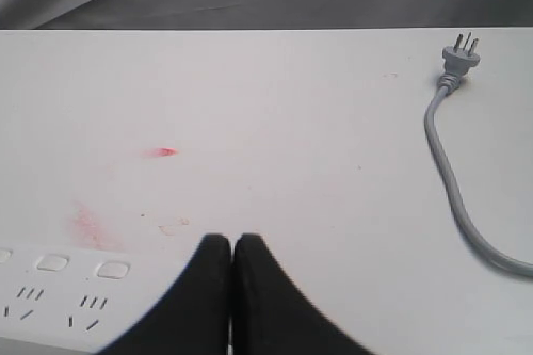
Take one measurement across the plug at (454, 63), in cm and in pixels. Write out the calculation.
True size ≈ 5.7 cm
Endpoints: (438, 81), (477, 38)
Size in pixels = √((477 − 438)² + (81 − 38)²) = 58 px
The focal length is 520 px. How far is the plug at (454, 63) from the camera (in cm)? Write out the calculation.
Distance from the camera = focal length × true size / size in pixels = 520 × 5.7 / 58 = 51.1 cm
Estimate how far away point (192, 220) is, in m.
0.390
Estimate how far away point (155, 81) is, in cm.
59.6
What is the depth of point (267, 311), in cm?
8.2
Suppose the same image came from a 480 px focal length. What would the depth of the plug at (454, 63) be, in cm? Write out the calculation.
Distance from the camera = focal length × true size / size in pixels = 480 × 5.7 / 58 = 47.2 cm
